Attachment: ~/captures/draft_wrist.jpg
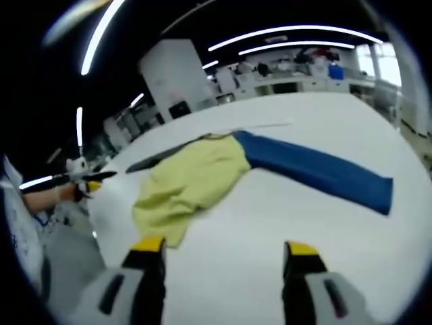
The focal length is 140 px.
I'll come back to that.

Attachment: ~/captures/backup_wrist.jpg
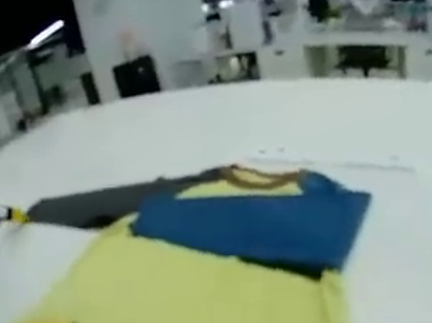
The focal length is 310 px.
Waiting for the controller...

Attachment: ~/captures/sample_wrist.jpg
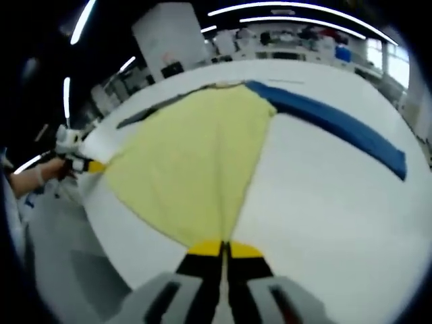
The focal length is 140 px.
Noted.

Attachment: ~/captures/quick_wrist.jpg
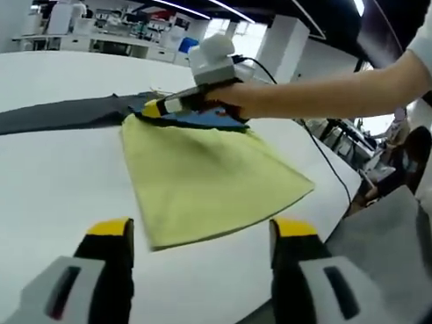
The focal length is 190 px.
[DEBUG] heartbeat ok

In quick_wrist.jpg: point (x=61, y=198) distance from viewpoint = 0.151 metres
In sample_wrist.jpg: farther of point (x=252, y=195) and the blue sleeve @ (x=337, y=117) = the blue sleeve @ (x=337, y=117)
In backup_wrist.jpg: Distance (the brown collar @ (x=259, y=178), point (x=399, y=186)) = 0.214 metres
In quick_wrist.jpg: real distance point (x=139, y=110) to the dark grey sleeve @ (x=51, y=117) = 0.194 metres
